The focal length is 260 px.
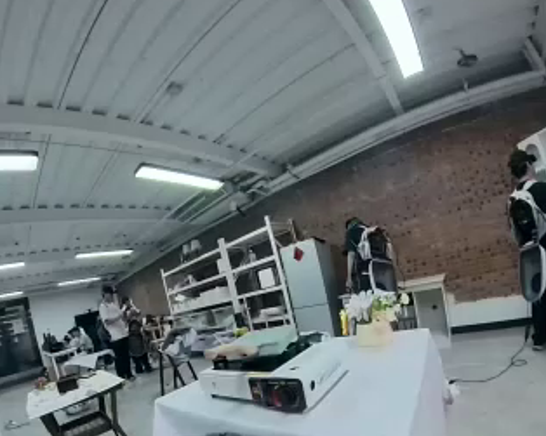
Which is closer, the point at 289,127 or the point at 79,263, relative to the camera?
the point at 289,127

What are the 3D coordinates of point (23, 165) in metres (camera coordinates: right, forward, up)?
(-2.084, 1.774, 0.633)

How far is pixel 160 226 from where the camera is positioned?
5.004 meters

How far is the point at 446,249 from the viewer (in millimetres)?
3083

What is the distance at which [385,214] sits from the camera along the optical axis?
3542 mm

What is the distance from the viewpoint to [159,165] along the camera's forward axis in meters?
2.828

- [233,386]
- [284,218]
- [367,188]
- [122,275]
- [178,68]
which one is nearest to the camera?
[233,386]

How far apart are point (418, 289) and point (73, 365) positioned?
4.048 meters

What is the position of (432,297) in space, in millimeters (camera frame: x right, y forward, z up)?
(1935, 2907, -829)

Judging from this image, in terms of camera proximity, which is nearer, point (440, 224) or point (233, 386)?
point (233, 386)

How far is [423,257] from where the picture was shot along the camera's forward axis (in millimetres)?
3219

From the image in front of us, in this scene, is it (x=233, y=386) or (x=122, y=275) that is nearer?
(x=233, y=386)

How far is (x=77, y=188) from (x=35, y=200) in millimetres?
621

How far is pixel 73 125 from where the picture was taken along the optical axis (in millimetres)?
1986

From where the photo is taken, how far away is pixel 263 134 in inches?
141.81

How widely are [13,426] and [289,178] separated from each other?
17.482 ft

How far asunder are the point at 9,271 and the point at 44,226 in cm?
165.0

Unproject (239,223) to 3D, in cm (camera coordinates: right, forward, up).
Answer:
(-61.2, 489.1, -8.4)

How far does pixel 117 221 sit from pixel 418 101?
187.30 inches

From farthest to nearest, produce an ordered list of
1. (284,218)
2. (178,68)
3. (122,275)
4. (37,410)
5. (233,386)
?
(122,275)
(284,218)
(178,68)
(37,410)
(233,386)

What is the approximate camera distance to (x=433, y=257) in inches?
123.95

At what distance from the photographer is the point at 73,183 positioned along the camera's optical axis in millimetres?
2955

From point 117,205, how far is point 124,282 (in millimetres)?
2271
